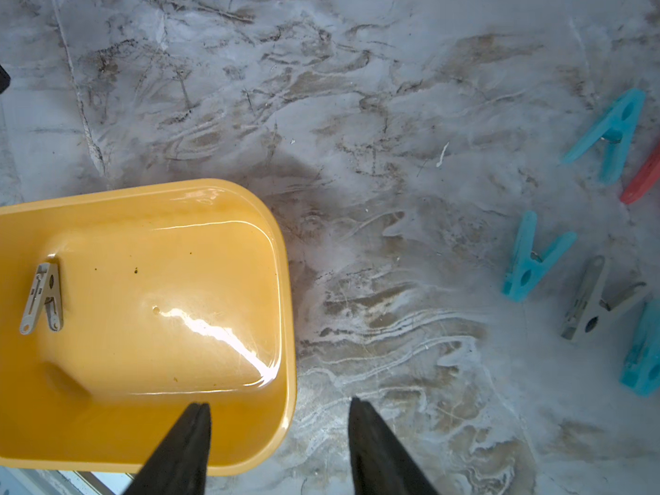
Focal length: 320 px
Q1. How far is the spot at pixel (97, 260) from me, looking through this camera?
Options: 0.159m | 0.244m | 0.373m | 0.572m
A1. 0.244m

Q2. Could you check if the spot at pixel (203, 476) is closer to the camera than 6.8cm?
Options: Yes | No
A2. No

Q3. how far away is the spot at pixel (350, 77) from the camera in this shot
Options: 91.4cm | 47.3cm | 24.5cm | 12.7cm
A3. 24.5cm

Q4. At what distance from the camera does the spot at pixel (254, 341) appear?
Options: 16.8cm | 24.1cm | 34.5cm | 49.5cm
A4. 24.1cm

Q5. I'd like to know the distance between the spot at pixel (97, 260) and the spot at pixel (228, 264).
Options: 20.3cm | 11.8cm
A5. 11.8cm

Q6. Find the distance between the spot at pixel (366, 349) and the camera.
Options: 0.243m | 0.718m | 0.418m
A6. 0.243m

